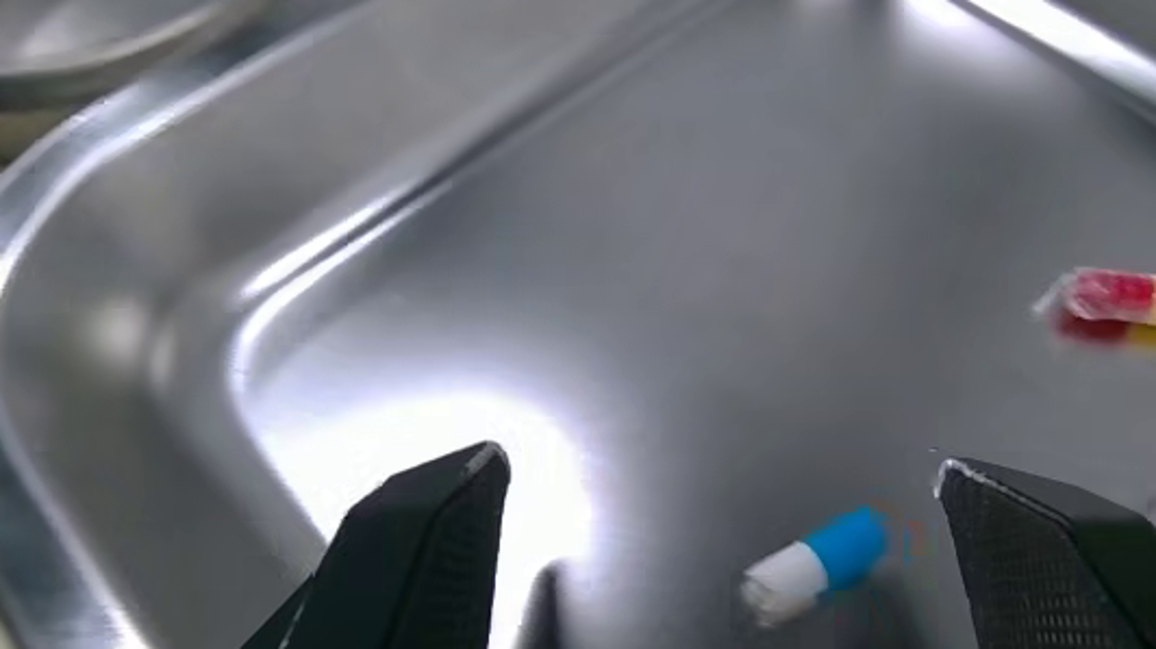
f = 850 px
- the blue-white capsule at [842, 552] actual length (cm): 2.2
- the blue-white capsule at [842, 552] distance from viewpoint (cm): 11.6
